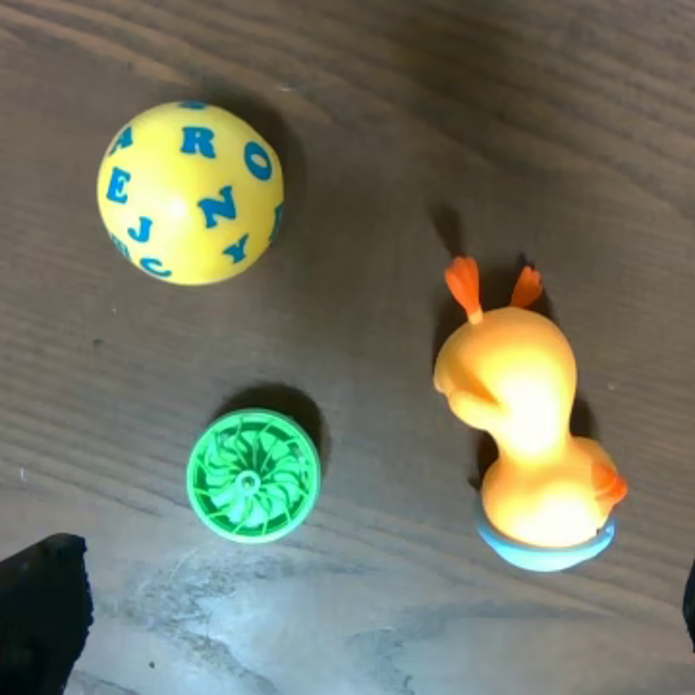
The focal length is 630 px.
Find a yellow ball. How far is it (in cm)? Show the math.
Location: (192, 182)
Endpoints: (97, 194), (282, 194)
Apparent span = 282 - 97 = 185 px
Physical span ≈ 6.3 cm
Distance from the camera = focal length × physical span / apparent span = 630 × 6.3 / 185 = 21.5 cm
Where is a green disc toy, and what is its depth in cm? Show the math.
Location: (251, 472)
Endpoints: (188, 476), (321, 476)
Apparent span = 321 - 188 = 133 px
Physical span ≈ 5.1 cm
Distance from the camera = focal length × physical span / apparent span = 630 × 5.1 / 133 = 24.2 cm
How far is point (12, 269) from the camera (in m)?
0.260
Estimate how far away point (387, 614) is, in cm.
26.8
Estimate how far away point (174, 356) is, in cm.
26.4
